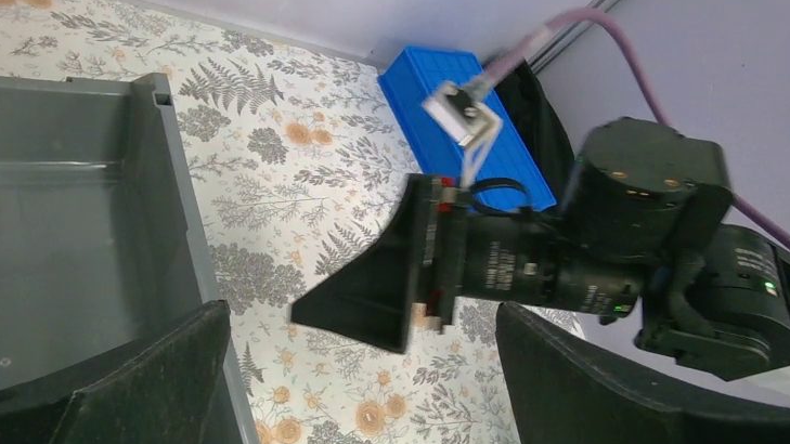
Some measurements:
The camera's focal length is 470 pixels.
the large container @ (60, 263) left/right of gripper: Left
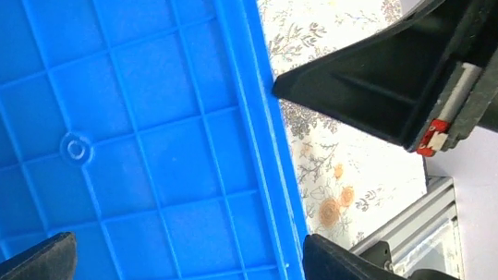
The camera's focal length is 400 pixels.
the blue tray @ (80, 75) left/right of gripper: Left
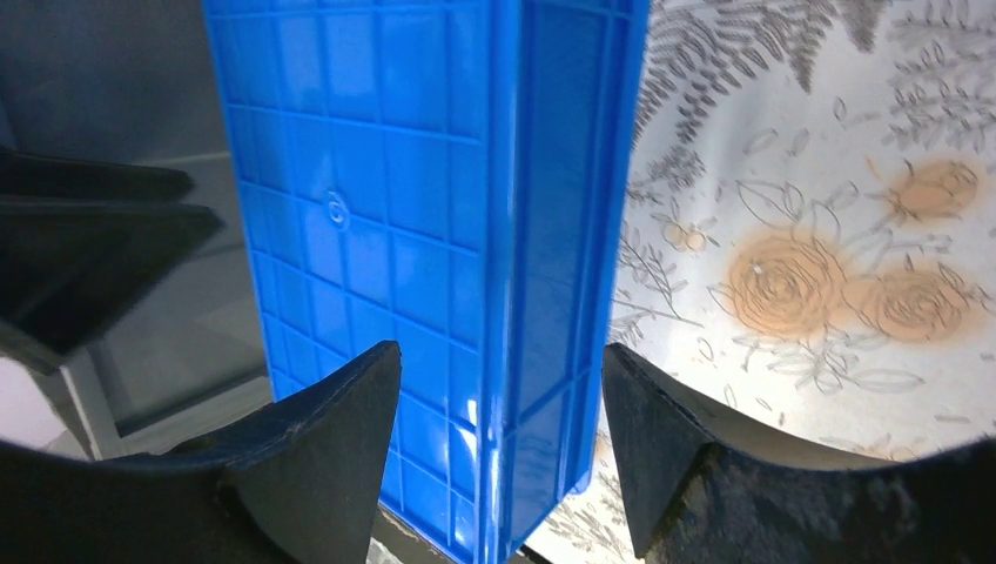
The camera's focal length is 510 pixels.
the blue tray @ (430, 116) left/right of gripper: Left
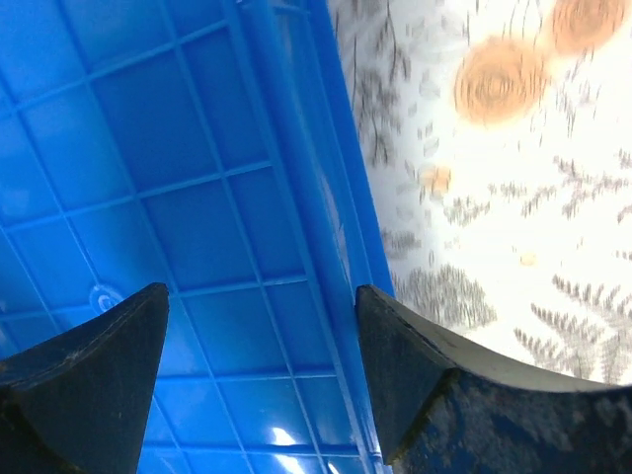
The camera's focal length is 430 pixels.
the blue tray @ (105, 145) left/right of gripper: Left
